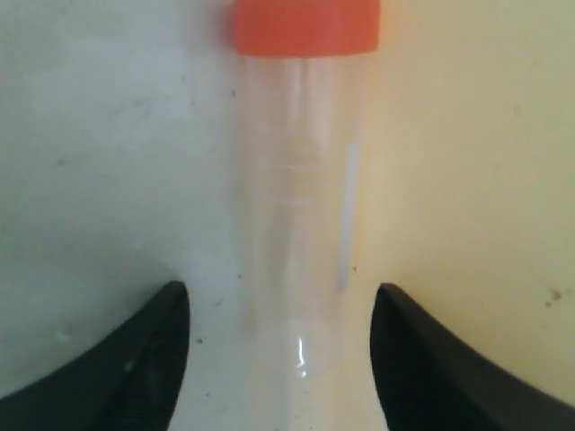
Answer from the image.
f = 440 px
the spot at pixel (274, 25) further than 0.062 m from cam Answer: Yes
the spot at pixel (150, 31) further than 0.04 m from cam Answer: Yes
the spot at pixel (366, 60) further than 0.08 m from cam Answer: Yes
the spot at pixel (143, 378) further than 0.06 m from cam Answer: Yes
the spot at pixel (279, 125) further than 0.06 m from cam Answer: Yes
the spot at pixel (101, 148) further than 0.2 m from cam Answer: No
